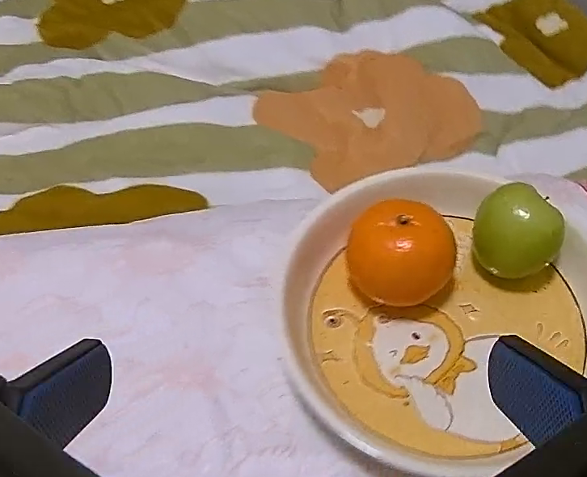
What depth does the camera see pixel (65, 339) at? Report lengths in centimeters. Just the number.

33.3

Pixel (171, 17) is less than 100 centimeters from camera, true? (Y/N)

Y

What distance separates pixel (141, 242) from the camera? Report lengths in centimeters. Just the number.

38.1

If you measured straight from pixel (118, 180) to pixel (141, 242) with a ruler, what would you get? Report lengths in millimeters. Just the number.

314

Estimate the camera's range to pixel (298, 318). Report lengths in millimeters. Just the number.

323

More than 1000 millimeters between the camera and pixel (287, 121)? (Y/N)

N

